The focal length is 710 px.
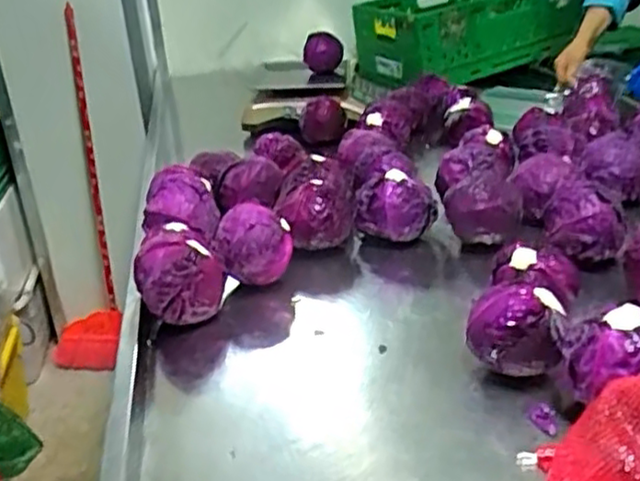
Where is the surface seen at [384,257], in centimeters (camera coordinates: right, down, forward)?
(9.7, 2.5, 105.6)

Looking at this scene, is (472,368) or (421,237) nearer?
(472,368)

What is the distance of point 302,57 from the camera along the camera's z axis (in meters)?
1.663

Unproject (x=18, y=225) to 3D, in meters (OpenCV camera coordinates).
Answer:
(-0.840, -0.041, 1.969)

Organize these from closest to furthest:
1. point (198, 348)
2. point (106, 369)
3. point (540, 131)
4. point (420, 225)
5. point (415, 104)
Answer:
point (198, 348) < point (420, 225) < point (540, 131) < point (415, 104) < point (106, 369)

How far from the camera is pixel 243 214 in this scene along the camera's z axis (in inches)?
35.56

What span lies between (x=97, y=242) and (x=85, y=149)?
0.267 m

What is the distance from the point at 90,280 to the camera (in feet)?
6.612

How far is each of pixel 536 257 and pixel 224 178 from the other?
0.520 metres

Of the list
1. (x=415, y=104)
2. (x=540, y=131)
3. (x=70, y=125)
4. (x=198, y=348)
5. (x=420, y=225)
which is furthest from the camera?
(x=70, y=125)

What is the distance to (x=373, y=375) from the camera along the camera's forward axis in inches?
30.02

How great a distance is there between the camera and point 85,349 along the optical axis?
2.113m

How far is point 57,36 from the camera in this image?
5.661 ft

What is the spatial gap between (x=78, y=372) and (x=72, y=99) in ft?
2.611

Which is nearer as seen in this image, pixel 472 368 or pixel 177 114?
pixel 472 368

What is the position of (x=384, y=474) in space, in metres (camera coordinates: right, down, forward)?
(0.055, 0.200, 0.604)

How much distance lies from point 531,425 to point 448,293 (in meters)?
0.304

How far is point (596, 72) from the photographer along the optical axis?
1.490 meters

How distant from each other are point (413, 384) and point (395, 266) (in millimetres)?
336

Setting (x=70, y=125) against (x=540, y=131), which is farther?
(x=70, y=125)

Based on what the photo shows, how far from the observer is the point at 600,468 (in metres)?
0.542

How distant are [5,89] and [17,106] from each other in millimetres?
129

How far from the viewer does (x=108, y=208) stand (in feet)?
6.233
